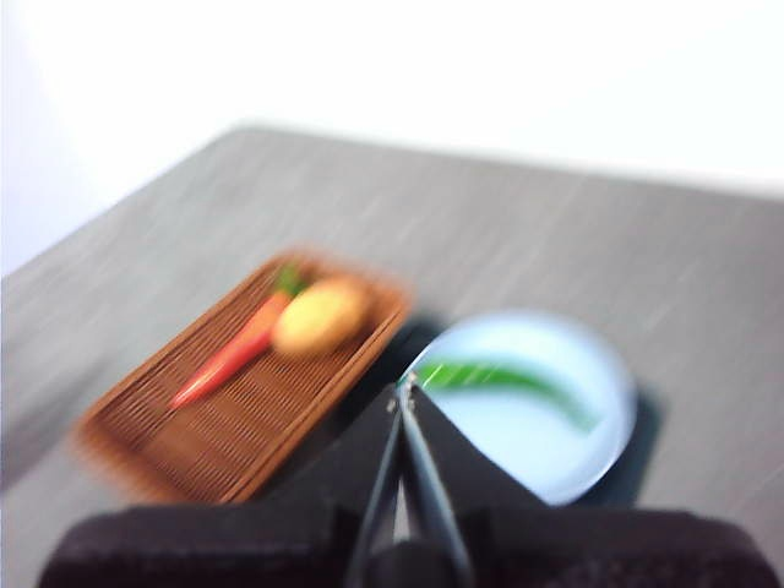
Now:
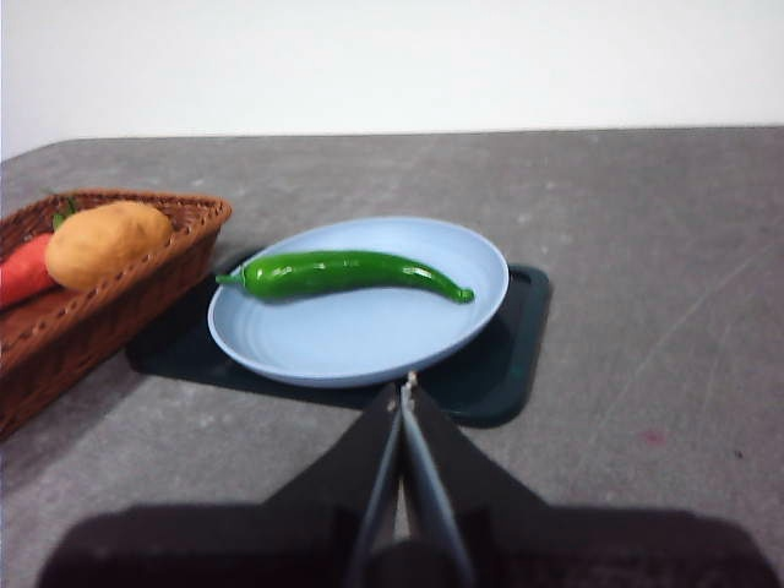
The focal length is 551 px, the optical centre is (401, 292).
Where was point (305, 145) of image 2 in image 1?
[456, 171]
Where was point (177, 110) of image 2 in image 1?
[344, 119]
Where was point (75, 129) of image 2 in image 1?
[255, 119]
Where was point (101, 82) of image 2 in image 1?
[281, 89]
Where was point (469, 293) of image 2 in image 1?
[593, 421]
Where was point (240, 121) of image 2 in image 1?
[400, 138]
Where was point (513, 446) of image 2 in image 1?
hidden
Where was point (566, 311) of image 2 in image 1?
[671, 449]
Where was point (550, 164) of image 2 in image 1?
[688, 247]
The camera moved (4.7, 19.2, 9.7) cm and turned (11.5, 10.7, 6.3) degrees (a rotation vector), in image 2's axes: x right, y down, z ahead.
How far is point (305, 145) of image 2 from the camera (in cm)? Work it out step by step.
Match in image 1: (456, 171)
Lens distortion: small
Corrected for the turn = (456, 171) rotated by (-11.5, -10.7, -6.3) degrees = (345, 284)
Parallax in y = 284 − 145 = 139 px
Pixels from centre = 284 − 292 = -8 px
Depth = (focal length × move down − pixels from centre × move ahead) ÷ parallax = (551 × 19.2 − (-8) × 9.7) ÷ 139 = (10579.2 − (-77.6)) ÷ 139 = 10656.8 ÷ 139 = 76.7 cm
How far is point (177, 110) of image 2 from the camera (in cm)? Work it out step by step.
Match in image 1: (344, 119)
Lens distortion: small
Corrected for the turn = (344, 119) rotated by (-11.5, -10.7, -6.3) degrees = (228, 243)
Parallax in y = 243 − 110 = 133 px
Pixels from centre = 243 − 292 = -49 px
Depth = (focal length × move down − pixels from centre × move ahead) ÷ parallax = (551 × 19.2 − (-49) × 9.7) ÷ 133 = (10579.2 − (-475.3)) ÷ 133 = 11054.5 ÷ 133 = 83.1 cm
